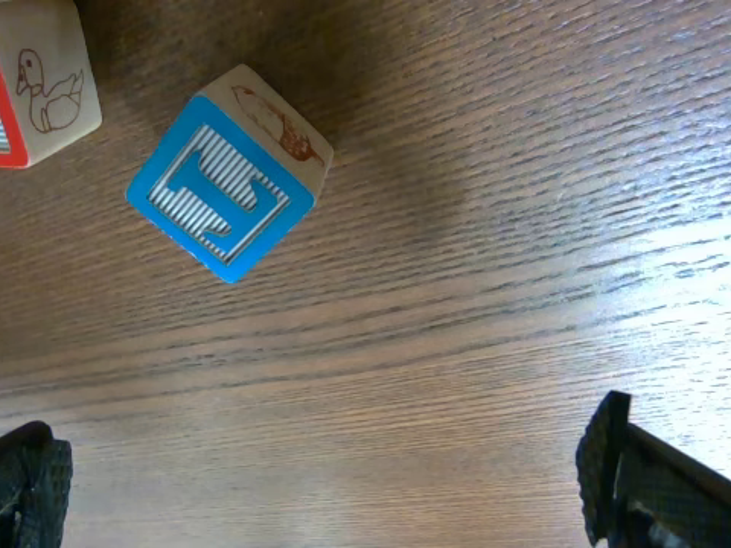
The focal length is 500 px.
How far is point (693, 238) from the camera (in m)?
0.12
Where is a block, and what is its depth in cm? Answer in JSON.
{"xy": [224, 187], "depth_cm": 9.7}
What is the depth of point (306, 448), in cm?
18.4
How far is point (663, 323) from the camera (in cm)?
13.0
